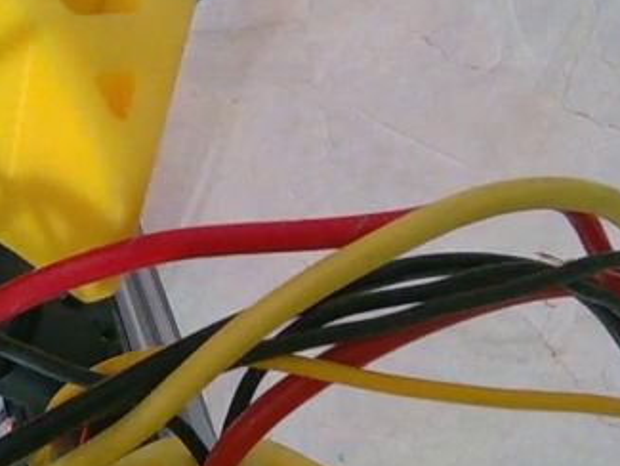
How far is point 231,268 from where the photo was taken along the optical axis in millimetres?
430

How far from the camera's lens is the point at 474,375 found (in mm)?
319

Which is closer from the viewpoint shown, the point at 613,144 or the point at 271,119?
the point at 613,144

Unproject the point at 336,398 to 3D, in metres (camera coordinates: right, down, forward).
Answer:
(0.011, 0.075, 0.349)

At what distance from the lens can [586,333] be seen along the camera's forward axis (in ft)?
0.997

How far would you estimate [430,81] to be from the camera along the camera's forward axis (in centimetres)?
41.5

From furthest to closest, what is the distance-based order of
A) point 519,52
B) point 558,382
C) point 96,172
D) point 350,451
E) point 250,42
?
point 250,42, point 519,52, point 350,451, point 558,382, point 96,172

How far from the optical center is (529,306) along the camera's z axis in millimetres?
322

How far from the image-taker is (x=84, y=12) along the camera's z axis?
8.1cm

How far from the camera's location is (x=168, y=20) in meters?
0.081

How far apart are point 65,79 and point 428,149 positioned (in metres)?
0.335

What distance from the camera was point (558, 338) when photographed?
12.16 inches

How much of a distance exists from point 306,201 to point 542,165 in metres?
0.128

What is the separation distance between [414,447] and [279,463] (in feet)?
0.803

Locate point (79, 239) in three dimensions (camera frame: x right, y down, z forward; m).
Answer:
(-0.024, 0.001, 0.074)

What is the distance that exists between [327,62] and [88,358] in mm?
232

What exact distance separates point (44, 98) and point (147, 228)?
1.414 feet

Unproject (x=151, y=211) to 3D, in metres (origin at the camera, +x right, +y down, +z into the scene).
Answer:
(-0.108, -0.015, 0.500)

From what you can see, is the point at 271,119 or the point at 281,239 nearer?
the point at 281,239

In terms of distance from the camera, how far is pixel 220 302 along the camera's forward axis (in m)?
0.421

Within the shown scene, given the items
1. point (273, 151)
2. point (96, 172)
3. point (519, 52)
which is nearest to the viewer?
point (96, 172)

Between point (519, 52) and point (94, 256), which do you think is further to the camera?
point (519, 52)

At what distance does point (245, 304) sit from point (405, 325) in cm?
33.3
